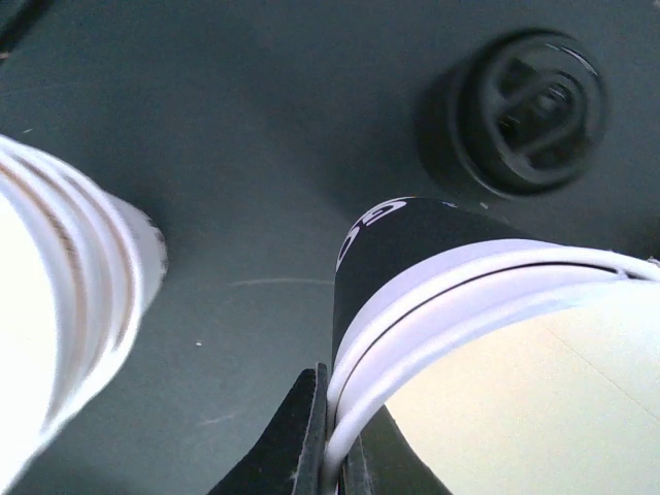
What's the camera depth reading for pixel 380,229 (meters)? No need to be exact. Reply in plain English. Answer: 0.16m, roughly.
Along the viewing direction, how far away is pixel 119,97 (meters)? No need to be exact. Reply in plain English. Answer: About 0.22m from the camera.
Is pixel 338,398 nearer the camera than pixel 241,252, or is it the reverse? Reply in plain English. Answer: Pixel 338,398, it seems.
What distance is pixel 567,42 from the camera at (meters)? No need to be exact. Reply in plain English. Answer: 0.20m or so.
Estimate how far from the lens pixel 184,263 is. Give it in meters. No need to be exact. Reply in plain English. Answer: That's 0.23m.
